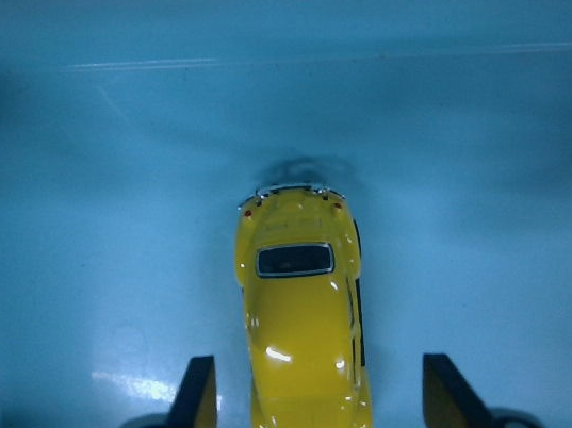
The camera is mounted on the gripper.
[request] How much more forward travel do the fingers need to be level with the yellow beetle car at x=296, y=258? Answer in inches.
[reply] around 0.3 in
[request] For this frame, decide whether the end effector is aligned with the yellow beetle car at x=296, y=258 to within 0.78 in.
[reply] no
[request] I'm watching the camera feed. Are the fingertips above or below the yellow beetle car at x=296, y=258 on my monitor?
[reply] below
